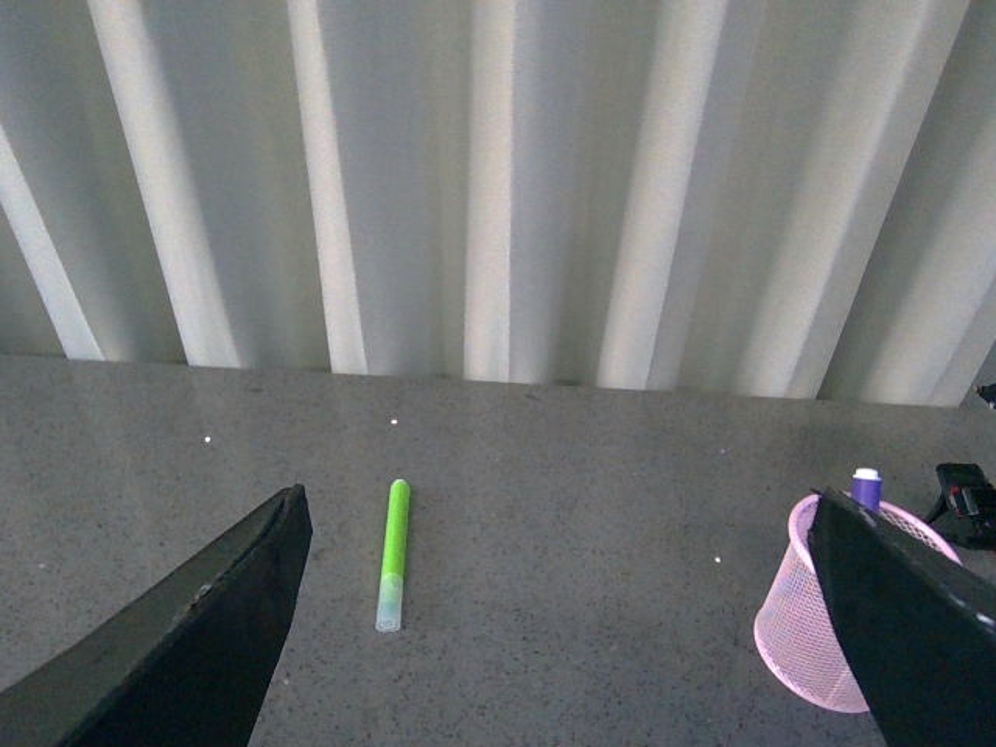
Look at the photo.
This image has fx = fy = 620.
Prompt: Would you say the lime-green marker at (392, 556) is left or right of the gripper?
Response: Left

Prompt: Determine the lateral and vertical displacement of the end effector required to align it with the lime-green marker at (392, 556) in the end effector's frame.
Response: 8.3 centimetres to the left, then 25.8 centimetres down

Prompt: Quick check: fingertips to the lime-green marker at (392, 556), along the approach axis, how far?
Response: 24.3 centimetres

